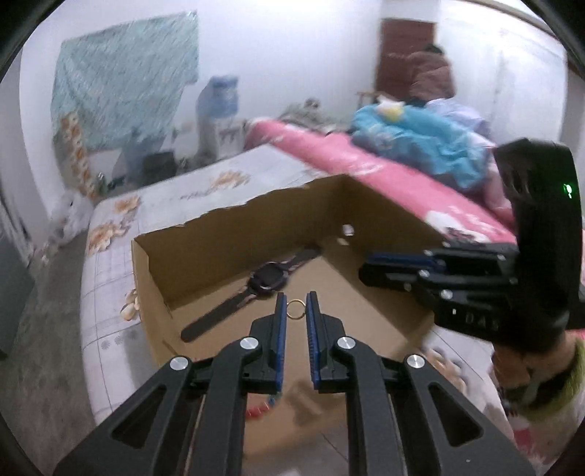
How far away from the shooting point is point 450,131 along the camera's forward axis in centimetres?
57.8

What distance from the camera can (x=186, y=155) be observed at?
1.743 meters

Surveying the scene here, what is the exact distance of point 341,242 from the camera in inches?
14.21

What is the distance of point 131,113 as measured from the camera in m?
1.193

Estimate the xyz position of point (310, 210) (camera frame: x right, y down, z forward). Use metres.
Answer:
(0.025, -0.051, 0.309)

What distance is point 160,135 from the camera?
1476 millimetres

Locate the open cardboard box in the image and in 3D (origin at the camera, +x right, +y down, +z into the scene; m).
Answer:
[234, 234], at (-0.067, -0.014, 0.253)

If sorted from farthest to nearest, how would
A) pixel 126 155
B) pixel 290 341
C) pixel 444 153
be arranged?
pixel 126 155
pixel 444 153
pixel 290 341

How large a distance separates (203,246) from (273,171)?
14.34 inches

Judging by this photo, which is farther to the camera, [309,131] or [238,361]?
[309,131]

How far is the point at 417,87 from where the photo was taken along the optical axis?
4.952 feet

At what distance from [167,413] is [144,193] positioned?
0.576 meters

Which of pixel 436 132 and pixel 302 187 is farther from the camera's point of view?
pixel 436 132

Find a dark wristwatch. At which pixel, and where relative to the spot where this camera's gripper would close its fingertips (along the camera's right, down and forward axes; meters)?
(269,282), offset (-0.029, 0.009, 0.148)

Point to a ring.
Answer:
[294, 308]

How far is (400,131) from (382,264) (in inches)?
26.61

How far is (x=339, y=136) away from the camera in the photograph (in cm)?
74.6

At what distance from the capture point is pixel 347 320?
258 mm

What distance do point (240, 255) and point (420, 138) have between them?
0.652m

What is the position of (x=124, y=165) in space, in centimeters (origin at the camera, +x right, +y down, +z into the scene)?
(-138.2, -67.2, 138.0)
